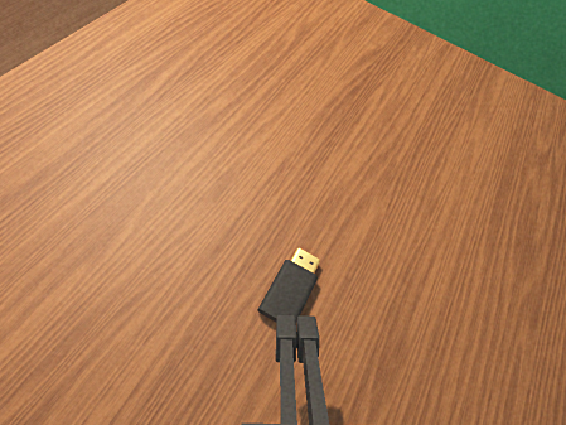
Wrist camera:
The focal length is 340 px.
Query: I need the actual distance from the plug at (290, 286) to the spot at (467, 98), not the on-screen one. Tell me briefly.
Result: Roughly 24.9 cm in a straight line.
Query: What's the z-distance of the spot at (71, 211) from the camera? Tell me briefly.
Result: The camera is 20.2 cm from the spot at (71, 211).
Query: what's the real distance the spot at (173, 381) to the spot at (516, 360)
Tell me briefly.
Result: It comes to 19.8 cm.
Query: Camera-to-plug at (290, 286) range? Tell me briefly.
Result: It's 19.3 cm away.
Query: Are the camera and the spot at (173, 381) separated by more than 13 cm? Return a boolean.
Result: True
